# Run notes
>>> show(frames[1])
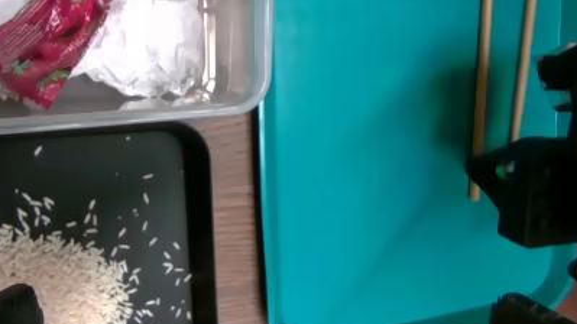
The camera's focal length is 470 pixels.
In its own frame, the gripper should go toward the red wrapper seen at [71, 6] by four inches to the left and one inch up.
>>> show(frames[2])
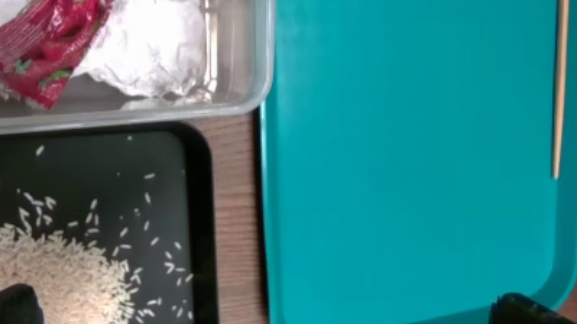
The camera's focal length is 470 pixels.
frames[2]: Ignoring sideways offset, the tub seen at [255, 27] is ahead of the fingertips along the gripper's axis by seven inches.
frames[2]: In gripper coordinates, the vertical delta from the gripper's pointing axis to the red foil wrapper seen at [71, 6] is one inch up.
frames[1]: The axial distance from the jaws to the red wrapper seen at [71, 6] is seven inches.
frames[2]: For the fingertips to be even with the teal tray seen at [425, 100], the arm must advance eleven inches.
